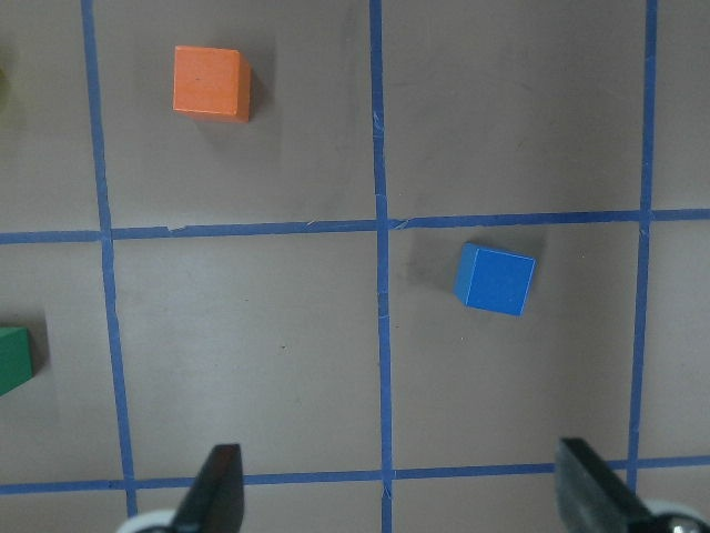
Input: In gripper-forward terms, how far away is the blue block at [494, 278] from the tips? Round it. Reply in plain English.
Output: 0.26 metres forward.
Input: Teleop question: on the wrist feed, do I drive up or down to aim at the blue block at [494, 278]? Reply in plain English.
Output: Shift up.
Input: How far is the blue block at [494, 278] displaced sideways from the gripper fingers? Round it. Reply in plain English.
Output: From here, 0.10 metres to the right.
